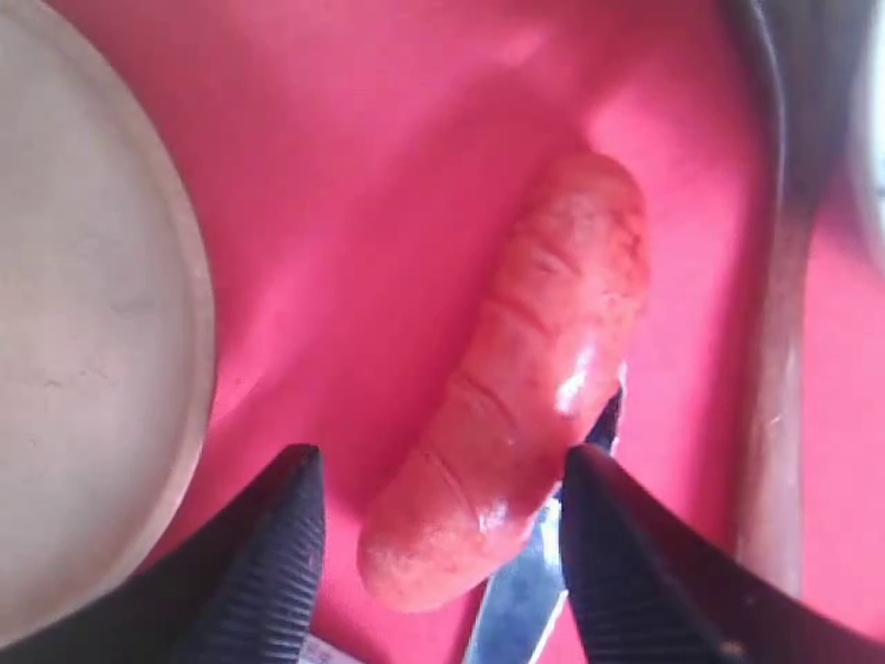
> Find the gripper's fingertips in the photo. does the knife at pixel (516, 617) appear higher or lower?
lower
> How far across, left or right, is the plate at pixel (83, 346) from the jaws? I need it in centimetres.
left by 7.6 centimetres
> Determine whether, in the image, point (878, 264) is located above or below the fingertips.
above
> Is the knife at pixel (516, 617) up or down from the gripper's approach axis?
down
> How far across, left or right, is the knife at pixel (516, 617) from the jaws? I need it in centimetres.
right by 1.5 centimetres
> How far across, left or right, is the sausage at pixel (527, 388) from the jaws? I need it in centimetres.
right by 1.4 centimetres
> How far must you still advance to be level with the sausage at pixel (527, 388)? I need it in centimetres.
0.6 centimetres
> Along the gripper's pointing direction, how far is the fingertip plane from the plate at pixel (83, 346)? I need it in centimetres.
3.2 centimetres
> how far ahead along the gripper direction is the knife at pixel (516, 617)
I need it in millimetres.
15 millimetres
